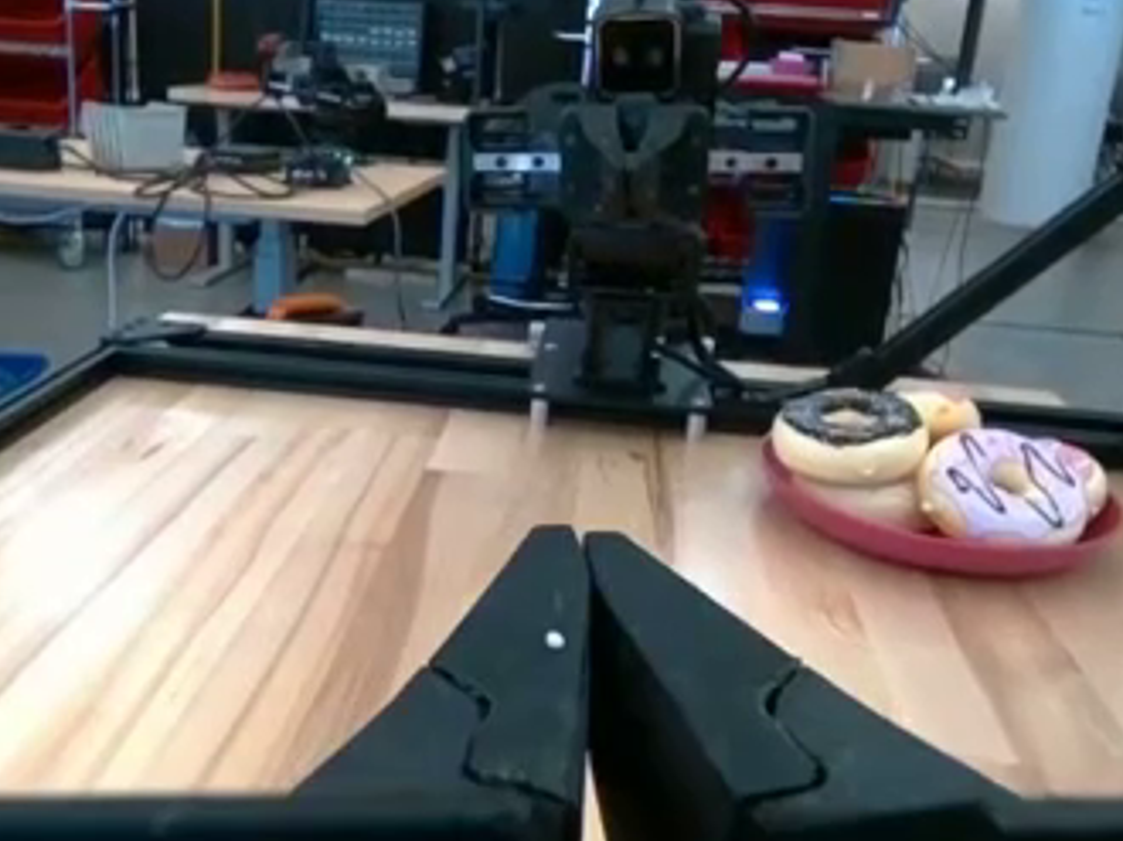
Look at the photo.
How wide does the chocolate-iced donut at column 852, row 440 measure, in centimetres?
=> Approx. 7.9 cm.
How far off is the pink plate at column 927, row 553 from the chocolate-iced donut at column 852, row 440, in centimetres?
=> Approx. 7.2 cm.
Give me the depth of the pink plate at column 927, row 553. (Unit: centimetres)
=> Approx. 54.4 cm.
